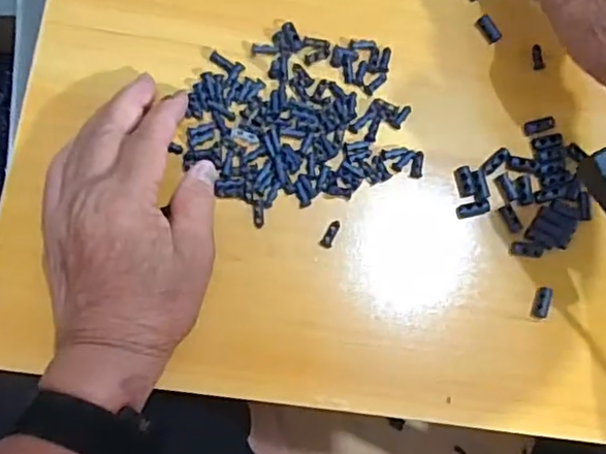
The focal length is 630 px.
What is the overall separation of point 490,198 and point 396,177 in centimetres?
6.0

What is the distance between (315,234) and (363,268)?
0.036 m

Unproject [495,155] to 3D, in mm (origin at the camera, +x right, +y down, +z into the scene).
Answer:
(122, -45, 394)

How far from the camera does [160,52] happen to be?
1.299ft

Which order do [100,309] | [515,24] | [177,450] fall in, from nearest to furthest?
1. [100,309]
2. [177,450]
3. [515,24]

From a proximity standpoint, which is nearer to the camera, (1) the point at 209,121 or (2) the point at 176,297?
(2) the point at 176,297

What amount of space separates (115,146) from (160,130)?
26mm

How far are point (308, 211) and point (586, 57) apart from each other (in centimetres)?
17.9

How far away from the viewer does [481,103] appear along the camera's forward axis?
40.3 centimetres

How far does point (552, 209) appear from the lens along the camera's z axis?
1.278ft

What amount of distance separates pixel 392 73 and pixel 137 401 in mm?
246

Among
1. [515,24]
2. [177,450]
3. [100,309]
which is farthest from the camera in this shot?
[515,24]

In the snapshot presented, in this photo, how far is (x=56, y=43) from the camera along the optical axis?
38.9cm

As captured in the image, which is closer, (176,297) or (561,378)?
(176,297)

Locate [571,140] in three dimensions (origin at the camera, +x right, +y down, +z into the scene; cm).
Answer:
(17.3, -5.6, 40.0)

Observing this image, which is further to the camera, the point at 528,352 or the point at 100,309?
the point at 528,352

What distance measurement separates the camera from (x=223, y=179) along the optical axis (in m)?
0.379

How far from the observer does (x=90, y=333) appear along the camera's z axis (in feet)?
1.041

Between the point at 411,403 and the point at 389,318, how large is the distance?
5.2 centimetres

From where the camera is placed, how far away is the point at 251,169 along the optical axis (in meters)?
0.381

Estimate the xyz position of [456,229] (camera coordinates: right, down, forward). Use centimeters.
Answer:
(9.5, 0.2, 38.6)

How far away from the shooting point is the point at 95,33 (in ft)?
1.291

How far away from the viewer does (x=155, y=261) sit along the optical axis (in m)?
0.318
